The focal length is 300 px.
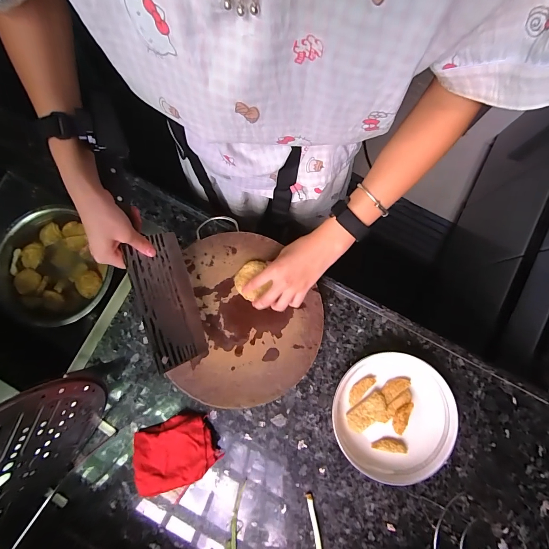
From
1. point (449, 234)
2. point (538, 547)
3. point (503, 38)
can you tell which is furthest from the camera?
point (449, 234)

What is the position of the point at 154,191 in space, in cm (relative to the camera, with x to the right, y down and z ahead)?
(-23.1, -16.0, 57.6)

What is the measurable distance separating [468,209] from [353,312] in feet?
3.467

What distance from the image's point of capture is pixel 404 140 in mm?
356

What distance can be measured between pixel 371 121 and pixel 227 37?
0.137 metres

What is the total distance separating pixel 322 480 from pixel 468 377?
1.016 ft

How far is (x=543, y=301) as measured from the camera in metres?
0.650

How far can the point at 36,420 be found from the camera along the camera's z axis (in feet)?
1.189

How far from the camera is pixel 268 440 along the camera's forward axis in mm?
508

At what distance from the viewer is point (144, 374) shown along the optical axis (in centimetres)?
52.3

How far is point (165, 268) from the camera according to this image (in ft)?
1.440

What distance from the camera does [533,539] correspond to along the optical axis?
1.556 ft

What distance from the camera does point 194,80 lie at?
0.239 metres

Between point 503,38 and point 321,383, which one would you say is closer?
point 503,38

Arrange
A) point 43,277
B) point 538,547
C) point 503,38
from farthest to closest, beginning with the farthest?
point 43,277 → point 538,547 → point 503,38

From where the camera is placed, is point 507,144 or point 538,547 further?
point 507,144

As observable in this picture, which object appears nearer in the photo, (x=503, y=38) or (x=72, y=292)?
(x=503, y=38)

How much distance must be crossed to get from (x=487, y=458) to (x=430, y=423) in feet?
0.400

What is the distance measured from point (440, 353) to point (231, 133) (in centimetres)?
50.1

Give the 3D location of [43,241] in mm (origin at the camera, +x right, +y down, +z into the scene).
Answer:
(-536, -76, 694)

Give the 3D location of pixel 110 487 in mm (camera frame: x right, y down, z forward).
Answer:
(-268, 349, 489)

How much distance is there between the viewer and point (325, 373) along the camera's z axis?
0.525 m

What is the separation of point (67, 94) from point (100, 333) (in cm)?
37.1
